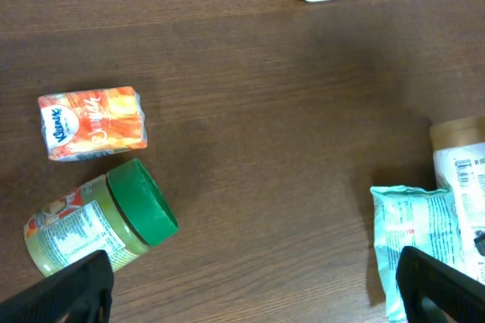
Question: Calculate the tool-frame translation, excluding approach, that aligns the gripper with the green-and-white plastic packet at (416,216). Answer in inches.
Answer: It's 5.7 inches to the right and 3.5 inches down.

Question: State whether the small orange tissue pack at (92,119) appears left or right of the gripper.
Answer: That's left.

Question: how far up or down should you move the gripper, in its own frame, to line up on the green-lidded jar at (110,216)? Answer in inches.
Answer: The up/down offset of the green-lidded jar at (110,216) from the tool axis, in the gripper frame, is 1.7 inches down.

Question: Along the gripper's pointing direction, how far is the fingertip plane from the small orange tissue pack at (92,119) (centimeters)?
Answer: The small orange tissue pack at (92,119): 15.8 centimeters.

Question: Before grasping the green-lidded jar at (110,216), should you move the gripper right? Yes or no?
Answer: no

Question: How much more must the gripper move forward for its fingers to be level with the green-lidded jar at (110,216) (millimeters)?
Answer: 84 millimeters more.

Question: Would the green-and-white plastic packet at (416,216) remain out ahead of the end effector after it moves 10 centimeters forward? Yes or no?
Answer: yes

